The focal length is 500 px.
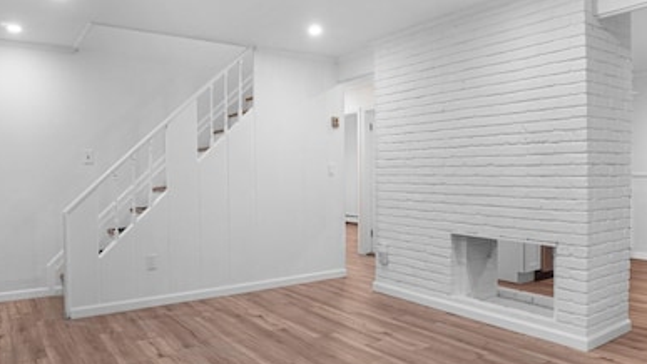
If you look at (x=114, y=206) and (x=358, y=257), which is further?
(x=358, y=257)

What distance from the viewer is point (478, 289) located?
4.43 metres

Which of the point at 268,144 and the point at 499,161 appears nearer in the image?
the point at 499,161

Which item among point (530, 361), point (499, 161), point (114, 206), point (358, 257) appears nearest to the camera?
point (530, 361)

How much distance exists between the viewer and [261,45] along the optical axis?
5242 millimetres

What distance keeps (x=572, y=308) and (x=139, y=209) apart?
13.5ft

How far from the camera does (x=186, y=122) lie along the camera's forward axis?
15.7ft

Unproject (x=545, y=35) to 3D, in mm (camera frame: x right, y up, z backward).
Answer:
(1577, 1041, -3614)

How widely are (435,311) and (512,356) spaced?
43.0 inches

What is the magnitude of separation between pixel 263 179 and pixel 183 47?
1.71 metres

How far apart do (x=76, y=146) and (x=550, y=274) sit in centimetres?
532

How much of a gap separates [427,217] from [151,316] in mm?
2549

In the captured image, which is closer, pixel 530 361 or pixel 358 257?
pixel 530 361

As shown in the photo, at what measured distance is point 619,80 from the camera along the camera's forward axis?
3.67m

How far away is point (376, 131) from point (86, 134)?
3.02m

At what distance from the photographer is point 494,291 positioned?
4.54 metres

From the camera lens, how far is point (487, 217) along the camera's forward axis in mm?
4029

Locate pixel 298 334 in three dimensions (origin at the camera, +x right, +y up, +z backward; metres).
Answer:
(-0.19, -1.14, -3.78)

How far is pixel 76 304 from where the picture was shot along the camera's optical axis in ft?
13.8

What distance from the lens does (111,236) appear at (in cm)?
491

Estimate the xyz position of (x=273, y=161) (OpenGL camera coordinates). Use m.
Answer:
(-0.54, 0.22, -5.37)

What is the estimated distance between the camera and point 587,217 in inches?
134

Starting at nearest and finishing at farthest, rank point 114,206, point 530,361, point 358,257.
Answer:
point 530,361 < point 114,206 < point 358,257
